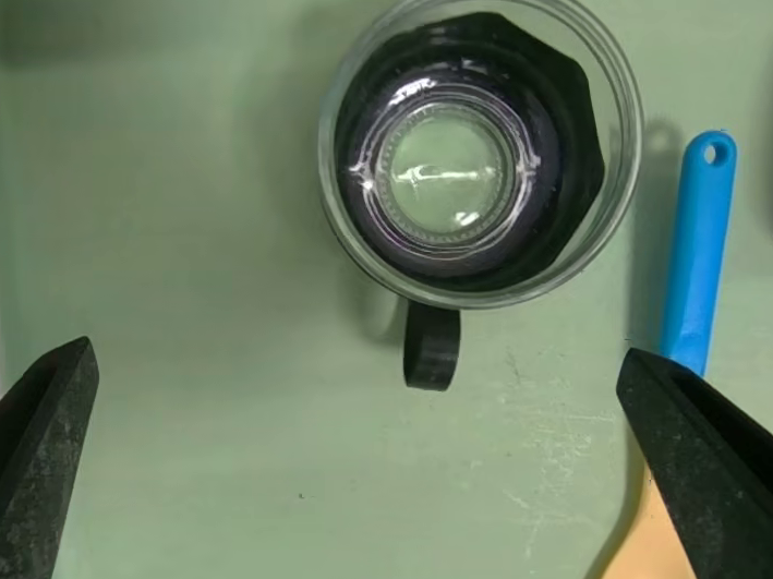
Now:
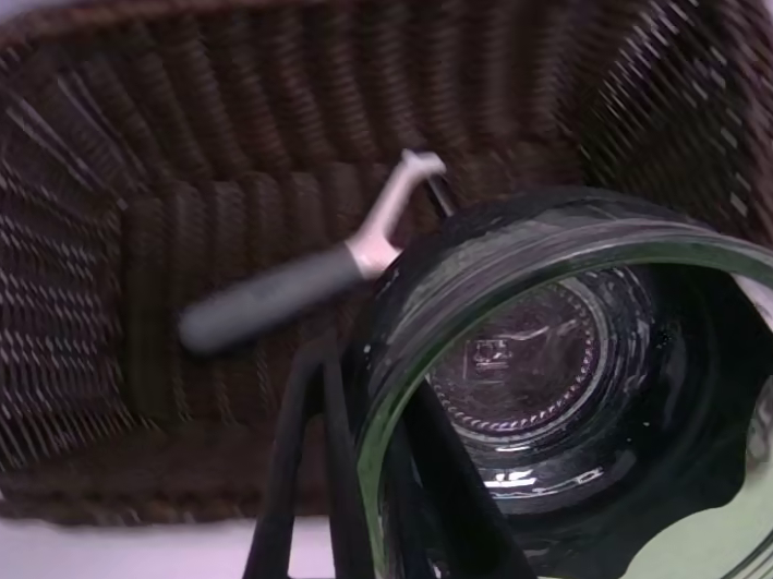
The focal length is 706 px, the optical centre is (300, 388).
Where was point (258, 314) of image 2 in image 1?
out of view
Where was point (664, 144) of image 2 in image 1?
out of view
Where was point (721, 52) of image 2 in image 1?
out of view
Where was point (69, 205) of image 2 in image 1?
out of view
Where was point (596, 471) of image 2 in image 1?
moved
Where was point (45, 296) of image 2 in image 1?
out of view
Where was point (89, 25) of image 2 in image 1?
out of view
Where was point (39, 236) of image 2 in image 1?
out of view
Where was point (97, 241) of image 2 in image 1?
out of view
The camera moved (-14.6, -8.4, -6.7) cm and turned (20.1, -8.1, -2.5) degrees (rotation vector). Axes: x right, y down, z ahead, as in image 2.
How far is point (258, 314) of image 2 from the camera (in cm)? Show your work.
Match in image 1: out of view, so can't triangulate
Estimated depth: about 33.0 cm
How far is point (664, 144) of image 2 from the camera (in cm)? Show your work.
Match in image 1: out of view, so can't triangulate
Estimated depth: about 27.7 cm
